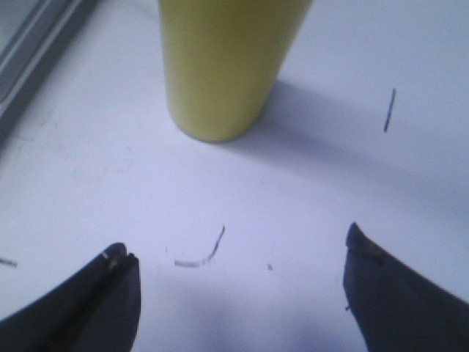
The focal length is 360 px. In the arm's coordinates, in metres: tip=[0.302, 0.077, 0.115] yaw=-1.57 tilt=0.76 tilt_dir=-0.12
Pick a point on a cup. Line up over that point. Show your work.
Cup: pixel (225, 47)
Where the gripper would land: (221, 290)
Error right in the image ≈ -0.006 m
Error up in the image ≈ 0.079 m
Image right, in the arm's axes = (cos(yaw), sin(yaw)) = (cos(-1.57), sin(-1.57)) = (0.001, -1.000)
Image up, in the arm's axes = (-sin(yaw), cos(yaw)) = (1.000, 0.001)
Move = error right × image right + error up × image up = -0.006 × (0.001, -1.000) + 0.079 × (1.000, 0.001) = (0.079, 0.006) m
Goal = tip + move = (0.302, 0.077) + (0.079, 0.006) = (0.381, 0.083) m
Length of the move = √(0.079² + 0.006²) = 0.079 m
Lined up before the move (within 0.02 m)? 0.079 ≥ 0.02, so no
